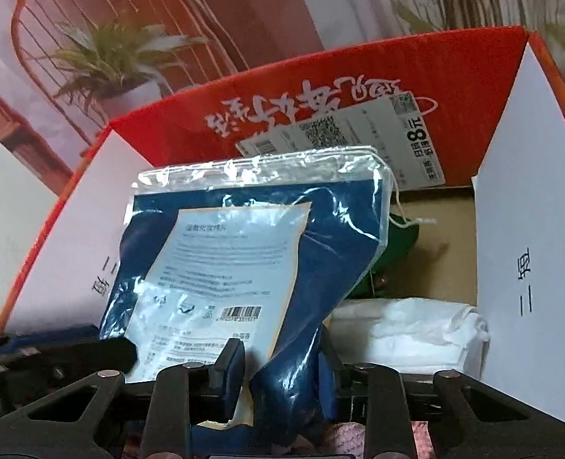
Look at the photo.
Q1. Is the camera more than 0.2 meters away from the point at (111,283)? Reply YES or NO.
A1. YES

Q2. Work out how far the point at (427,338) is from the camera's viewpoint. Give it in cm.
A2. 16.5

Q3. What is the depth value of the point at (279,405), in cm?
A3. 13.1

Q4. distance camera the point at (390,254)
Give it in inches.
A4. 9.0

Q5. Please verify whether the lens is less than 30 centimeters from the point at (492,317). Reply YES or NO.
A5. YES

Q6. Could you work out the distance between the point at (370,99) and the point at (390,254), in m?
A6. 0.094

